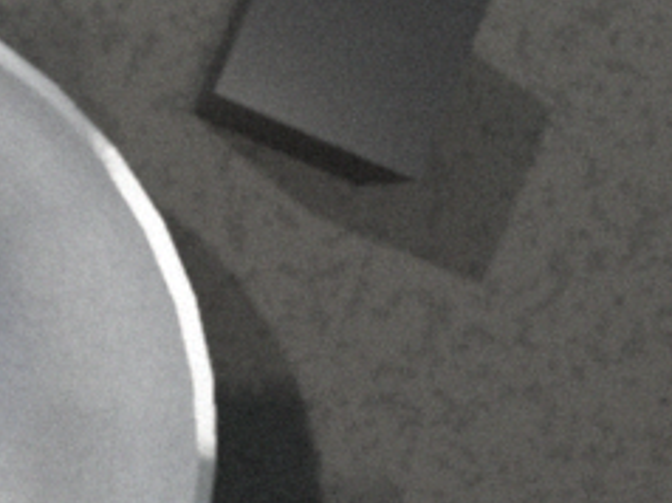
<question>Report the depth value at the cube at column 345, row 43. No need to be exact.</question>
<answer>Maybe 0.19 m.</answer>
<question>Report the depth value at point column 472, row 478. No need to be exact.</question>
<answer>Close to 0.25 m.</answer>
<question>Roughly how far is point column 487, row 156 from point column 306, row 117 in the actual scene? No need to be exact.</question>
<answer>Roughly 0.07 m.</answer>
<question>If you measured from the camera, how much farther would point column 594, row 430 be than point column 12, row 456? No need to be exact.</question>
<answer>About 0.04 m.</answer>
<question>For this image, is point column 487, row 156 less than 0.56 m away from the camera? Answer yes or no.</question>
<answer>yes</answer>
